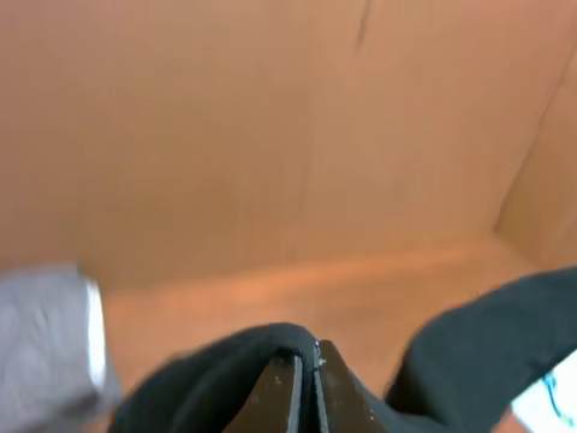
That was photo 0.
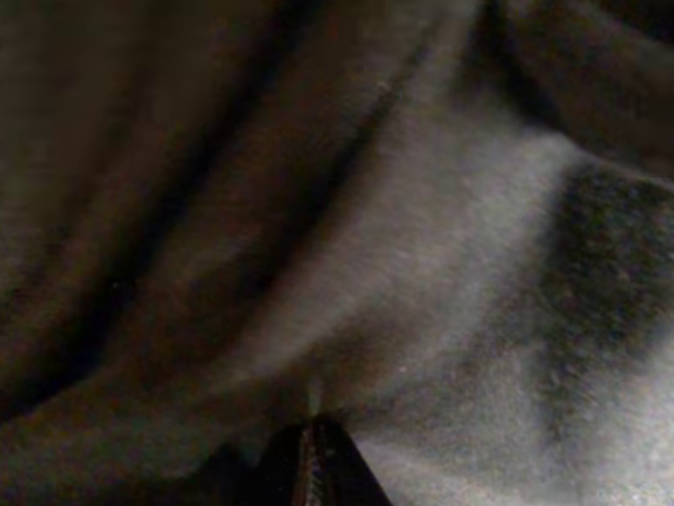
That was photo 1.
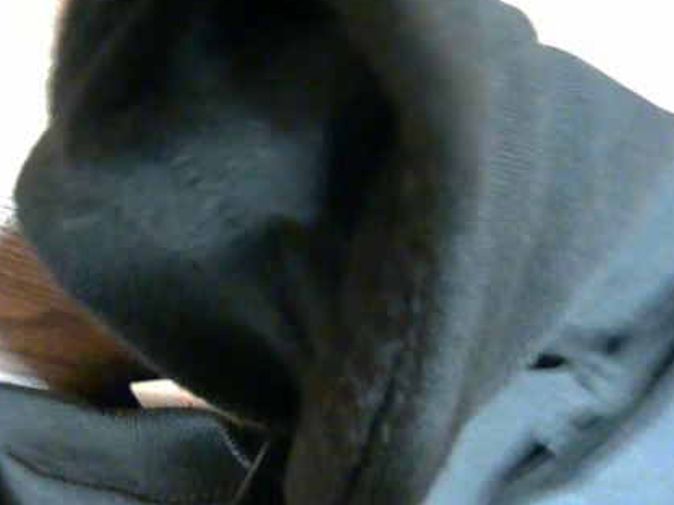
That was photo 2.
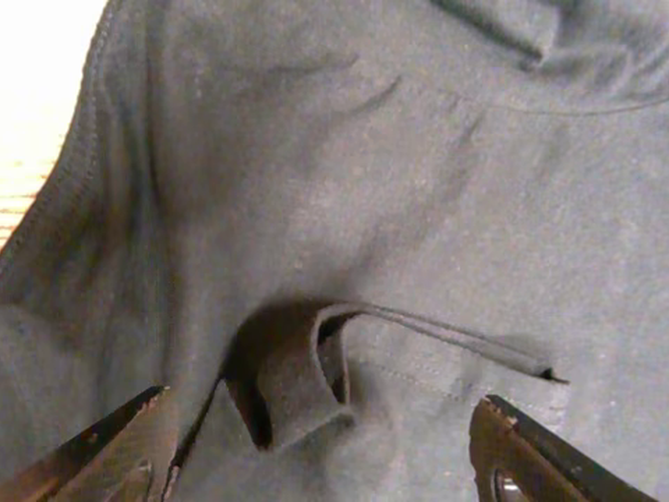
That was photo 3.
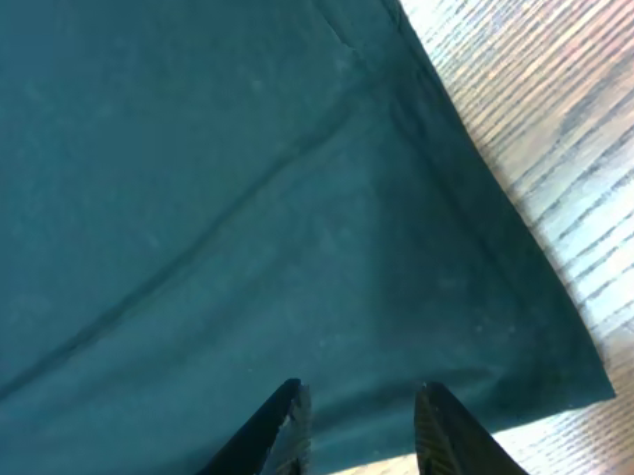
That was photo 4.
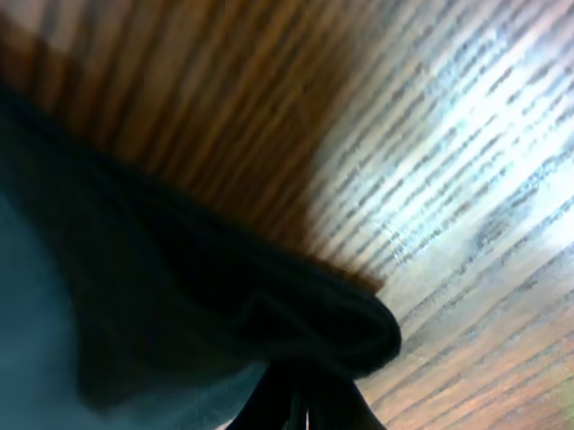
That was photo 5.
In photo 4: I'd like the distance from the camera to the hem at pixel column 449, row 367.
The depth of the hem at pixel column 449, row 367 is 8 inches.
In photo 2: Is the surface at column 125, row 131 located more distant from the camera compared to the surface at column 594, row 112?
No.
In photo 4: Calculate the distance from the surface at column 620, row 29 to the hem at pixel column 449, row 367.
The direct distance between the surface at column 620, row 29 and the hem at pixel column 449, row 367 works out to 6 inches.
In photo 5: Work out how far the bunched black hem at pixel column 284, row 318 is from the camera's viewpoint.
The distance from the camera to the bunched black hem at pixel column 284, row 318 is 3 inches.
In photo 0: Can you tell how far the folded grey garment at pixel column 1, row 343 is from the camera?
The picture puts the folded grey garment at pixel column 1, row 343 at a depth of 23 inches.
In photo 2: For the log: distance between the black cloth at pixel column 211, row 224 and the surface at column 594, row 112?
Between the black cloth at pixel column 211, row 224 and the surface at column 594, row 112, the distance is 5 inches.
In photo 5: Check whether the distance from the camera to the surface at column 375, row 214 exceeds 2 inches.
Yes.
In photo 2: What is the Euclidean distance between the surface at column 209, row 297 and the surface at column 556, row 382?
The segment joining the surface at column 209, row 297 and the surface at column 556, row 382 has a length of 7 inches.
